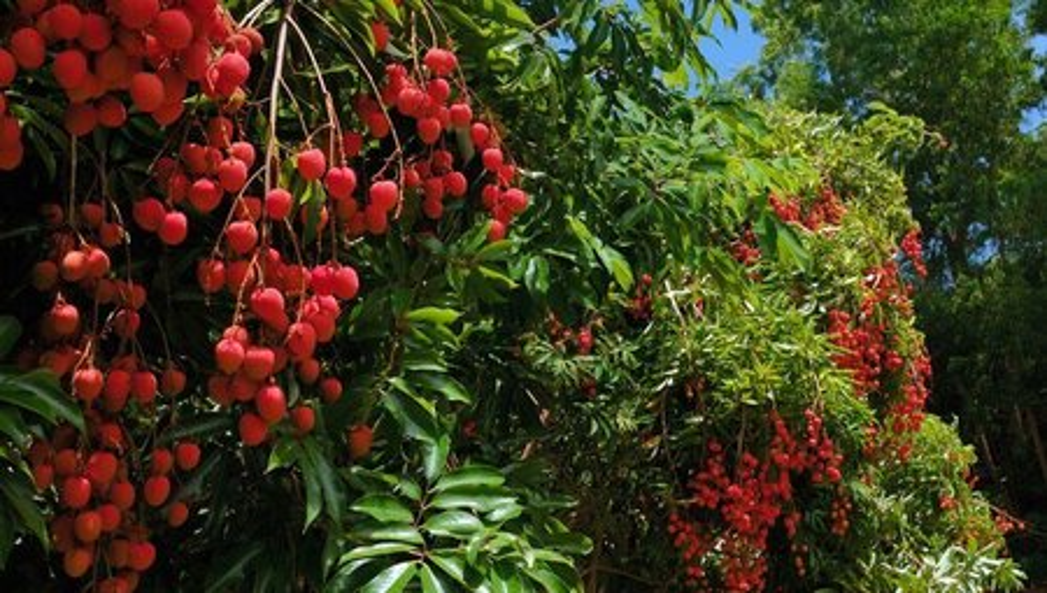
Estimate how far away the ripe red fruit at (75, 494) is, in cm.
112.9
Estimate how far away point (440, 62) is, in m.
1.391
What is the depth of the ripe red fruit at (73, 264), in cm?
113.9
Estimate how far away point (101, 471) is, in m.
1.148
